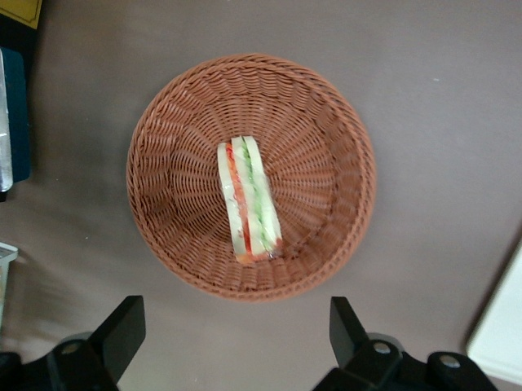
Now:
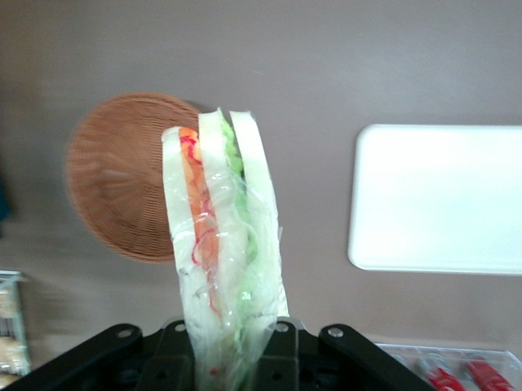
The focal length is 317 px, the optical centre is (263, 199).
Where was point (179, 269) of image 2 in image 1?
moved
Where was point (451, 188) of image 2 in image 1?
out of view
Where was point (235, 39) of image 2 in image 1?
[425, 26]
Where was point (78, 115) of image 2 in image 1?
[168, 66]
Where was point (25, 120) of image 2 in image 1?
[92, 51]
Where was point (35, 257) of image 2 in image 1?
[45, 235]
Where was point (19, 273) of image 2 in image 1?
[17, 250]
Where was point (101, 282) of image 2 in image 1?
[123, 292]
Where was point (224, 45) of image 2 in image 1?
[407, 30]
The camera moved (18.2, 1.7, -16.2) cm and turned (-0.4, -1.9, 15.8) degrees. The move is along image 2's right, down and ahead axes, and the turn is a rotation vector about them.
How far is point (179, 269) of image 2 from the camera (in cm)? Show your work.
Match in image 1: it moved, so can't triangulate
Depth ~ 12.6 cm
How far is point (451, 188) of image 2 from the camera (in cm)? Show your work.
Match in image 1: out of view, so can't triangulate
Depth ~ 55.2 cm
